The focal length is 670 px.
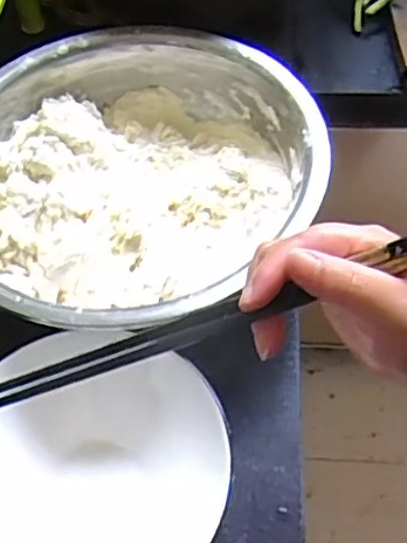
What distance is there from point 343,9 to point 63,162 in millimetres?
414

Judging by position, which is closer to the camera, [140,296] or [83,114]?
[140,296]

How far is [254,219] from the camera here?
60.1 cm

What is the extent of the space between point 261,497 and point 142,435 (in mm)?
98

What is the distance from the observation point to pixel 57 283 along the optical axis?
55.4 centimetres

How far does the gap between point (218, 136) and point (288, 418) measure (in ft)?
0.984

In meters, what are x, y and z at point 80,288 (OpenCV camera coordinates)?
(-0.102, 0.013, 0.556)

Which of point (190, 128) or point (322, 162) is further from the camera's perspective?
point (190, 128)

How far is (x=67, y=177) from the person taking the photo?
593mm

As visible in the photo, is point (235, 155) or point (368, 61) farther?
point (368, 61)

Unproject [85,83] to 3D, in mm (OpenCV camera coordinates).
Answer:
(-128, -204, 713)

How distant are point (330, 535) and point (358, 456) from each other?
5.80 inches

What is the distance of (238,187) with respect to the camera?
0.641 m

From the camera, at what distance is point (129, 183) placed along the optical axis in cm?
64.3

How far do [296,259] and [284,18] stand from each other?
1.864ft

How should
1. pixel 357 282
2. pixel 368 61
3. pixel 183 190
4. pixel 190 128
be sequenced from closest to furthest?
pixel 357 282 → pixel 183 190 → pixel 190 128 → pixel 368 61

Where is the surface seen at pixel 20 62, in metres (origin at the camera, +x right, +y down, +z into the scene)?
(-0.183, -0.209, 0.653)

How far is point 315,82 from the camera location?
76.6cm

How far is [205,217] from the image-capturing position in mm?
637

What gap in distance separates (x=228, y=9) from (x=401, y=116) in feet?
0.784

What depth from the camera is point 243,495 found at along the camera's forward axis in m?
0.513

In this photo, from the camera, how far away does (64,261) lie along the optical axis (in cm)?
55.0

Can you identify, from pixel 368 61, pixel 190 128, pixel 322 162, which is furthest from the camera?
pixel 368 61
